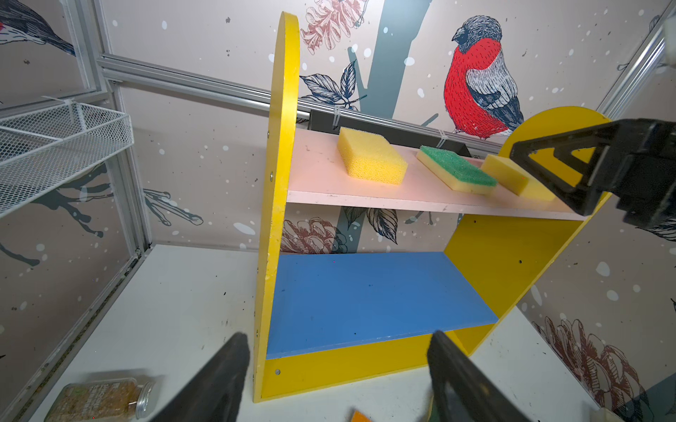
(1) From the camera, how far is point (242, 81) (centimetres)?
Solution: 52.9 centimetres
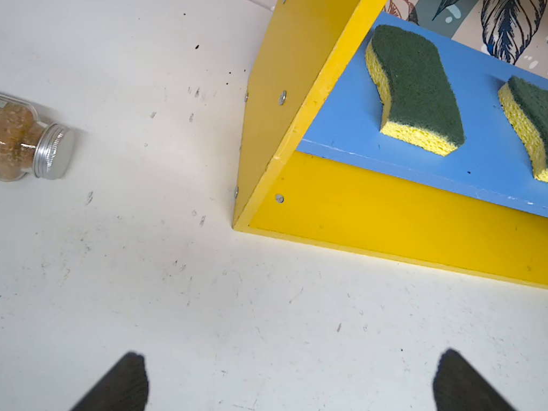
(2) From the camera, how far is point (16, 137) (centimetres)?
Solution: 28.0 centimetres
